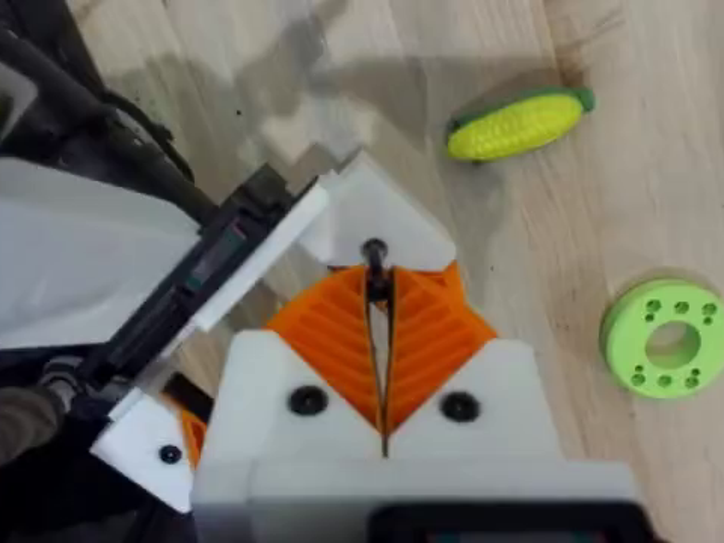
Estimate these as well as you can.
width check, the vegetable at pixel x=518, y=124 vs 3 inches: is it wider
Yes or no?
no
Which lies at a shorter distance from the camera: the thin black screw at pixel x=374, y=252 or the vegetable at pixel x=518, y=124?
the thin black screw
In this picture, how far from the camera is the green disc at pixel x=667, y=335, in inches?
16.1 inches
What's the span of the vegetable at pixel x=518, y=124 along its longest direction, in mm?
94 millimeters
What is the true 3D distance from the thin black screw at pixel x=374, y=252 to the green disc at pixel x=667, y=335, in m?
0.304 meters
